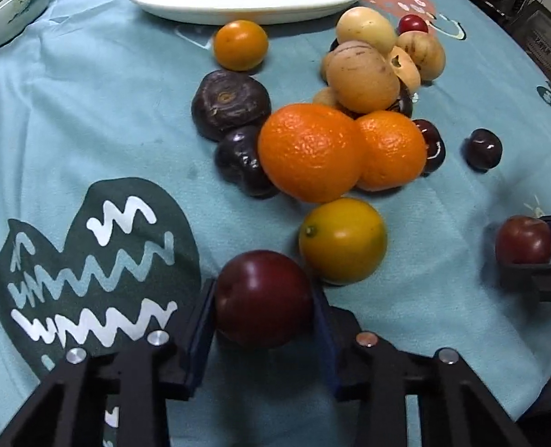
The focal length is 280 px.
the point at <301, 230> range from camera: 11 cm
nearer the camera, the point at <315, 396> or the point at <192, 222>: the point at <315, 396>
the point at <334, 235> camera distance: 11 cm
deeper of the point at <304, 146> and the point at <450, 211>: the point at <450, 211>
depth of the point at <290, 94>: 17 cm
